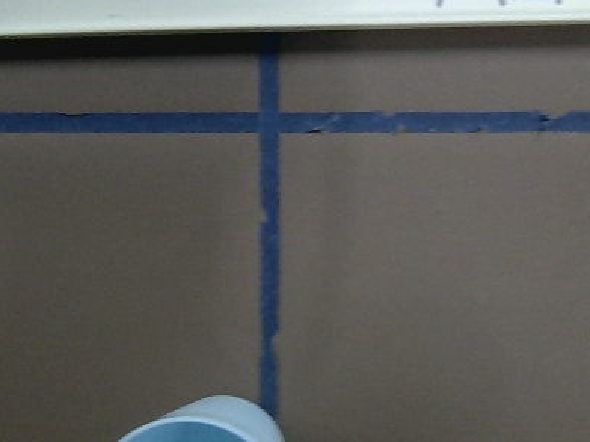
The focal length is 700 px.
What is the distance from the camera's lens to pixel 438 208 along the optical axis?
325mm

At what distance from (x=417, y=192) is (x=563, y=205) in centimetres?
6.7

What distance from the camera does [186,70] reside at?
0.333 metres

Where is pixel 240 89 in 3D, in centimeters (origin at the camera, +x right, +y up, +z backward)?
(-2.6, 6.2, -33.1)

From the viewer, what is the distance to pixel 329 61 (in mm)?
330

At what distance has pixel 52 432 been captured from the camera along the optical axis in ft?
1.087

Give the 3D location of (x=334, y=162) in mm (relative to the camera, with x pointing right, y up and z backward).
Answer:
(18, 28, -328)

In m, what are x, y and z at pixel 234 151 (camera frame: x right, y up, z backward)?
(-0.029, 0.033, -0.331)

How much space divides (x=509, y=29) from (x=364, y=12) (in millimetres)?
67

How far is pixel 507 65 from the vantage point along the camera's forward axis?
12.82 inches

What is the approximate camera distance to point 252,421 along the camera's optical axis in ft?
0.921

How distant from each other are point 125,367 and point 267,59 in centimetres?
16.1

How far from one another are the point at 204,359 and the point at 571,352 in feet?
0.558

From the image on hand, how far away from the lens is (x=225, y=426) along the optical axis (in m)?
0.249

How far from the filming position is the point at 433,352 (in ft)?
1.062

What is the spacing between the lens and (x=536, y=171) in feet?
1.062

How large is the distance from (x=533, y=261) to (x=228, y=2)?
0.612 feet

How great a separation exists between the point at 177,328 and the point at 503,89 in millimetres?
189
